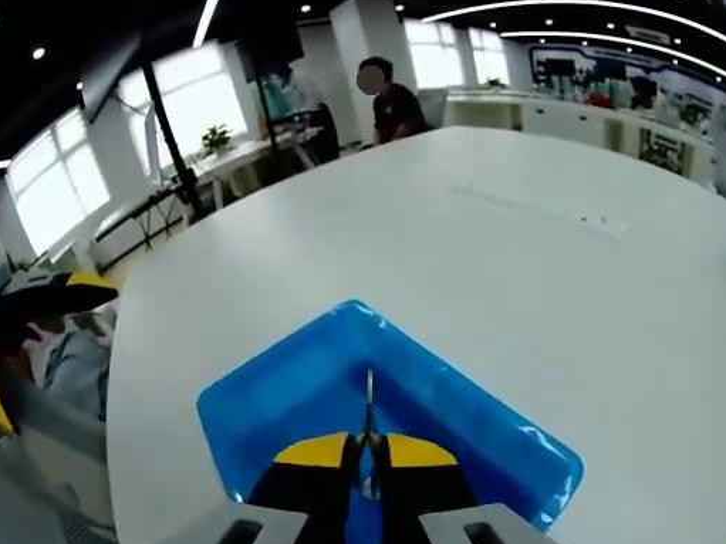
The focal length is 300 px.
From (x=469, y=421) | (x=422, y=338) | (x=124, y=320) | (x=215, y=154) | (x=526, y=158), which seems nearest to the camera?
(x=469, y=421)

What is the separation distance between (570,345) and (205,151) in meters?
3.215

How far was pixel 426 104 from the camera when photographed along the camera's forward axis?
6.008ft

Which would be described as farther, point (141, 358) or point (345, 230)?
point (345, 230)

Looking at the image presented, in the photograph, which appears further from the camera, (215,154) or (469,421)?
(215,154)

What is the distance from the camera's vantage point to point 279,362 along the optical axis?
0.172 meters

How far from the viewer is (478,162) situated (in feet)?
1.898

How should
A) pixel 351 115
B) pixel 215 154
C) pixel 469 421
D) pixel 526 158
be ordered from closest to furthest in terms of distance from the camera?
1. pixel 469 421
2. pixel 526 158
3. pixel 215 154
4. pixel 351 115

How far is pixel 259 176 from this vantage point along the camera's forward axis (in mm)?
2601

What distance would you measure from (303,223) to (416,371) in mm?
363

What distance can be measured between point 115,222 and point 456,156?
2.850 ft

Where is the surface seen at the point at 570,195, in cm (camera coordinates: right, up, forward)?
(33.0, 12.7, 38.6)

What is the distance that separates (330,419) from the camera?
0.177m

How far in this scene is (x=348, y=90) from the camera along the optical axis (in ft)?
13.094

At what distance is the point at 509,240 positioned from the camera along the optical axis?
1.027 feet

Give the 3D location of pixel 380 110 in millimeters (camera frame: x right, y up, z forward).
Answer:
(109, 1051, 1743)

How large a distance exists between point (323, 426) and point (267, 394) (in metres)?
0.041

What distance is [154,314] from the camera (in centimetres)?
34.4

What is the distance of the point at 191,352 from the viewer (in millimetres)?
262

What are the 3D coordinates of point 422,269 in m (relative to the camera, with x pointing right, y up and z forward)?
(0.060, 0.003, 0.301)

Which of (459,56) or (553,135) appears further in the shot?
(459,56)

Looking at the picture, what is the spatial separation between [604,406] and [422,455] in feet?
0.488

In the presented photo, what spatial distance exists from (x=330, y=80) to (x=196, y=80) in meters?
1.937
